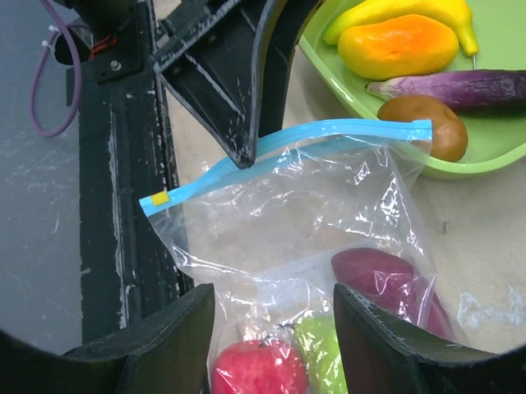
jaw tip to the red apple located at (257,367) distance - 15 cm
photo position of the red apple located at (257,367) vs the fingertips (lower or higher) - lower
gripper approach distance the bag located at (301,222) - 16 cm
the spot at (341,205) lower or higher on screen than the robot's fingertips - higher
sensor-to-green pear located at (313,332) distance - 29 cm
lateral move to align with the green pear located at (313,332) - right 3 cm
